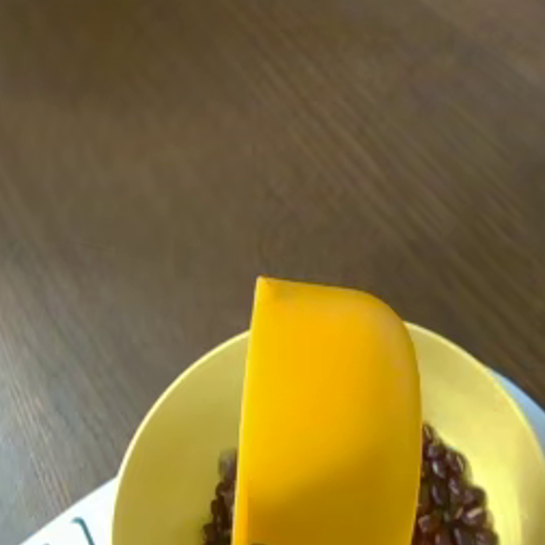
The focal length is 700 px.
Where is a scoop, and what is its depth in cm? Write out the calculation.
Position in the image: (330, 380)
Opposite edges: (240, 442), (418, 458)
Apparent span = √((418 − 240)² + (458 − 442)²) = 179 px
Actual span ≈ 2.9 cm
Distance from the camera = focal length × actual span ÷ apparent span = 700 × 2.9 ÷ 179 = 11.3 cm
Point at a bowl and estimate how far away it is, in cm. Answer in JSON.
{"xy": [188, 434], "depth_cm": 22.2}
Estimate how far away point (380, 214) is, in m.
0.33
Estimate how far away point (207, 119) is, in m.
0.39
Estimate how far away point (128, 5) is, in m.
0.46
